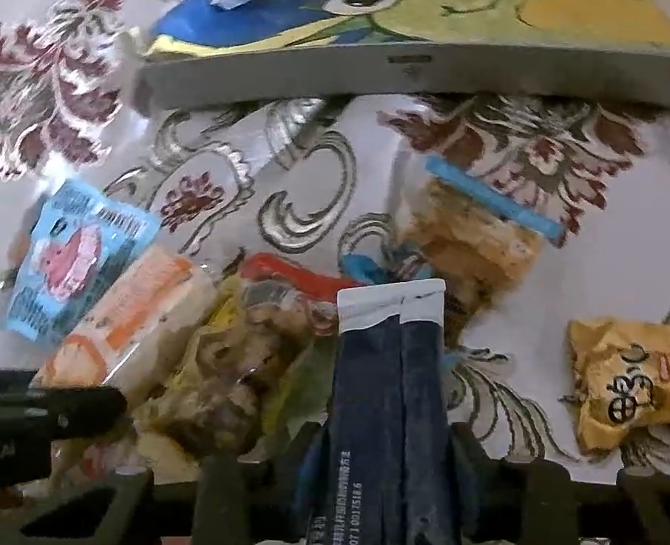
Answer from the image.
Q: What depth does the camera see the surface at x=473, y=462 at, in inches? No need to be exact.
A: 4 in.
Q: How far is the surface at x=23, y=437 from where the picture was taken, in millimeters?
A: 127 mm.
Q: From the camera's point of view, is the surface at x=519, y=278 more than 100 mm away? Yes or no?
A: Yes.
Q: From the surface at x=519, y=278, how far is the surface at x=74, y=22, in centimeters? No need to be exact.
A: 36 cm.
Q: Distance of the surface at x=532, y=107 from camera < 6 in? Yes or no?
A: No.
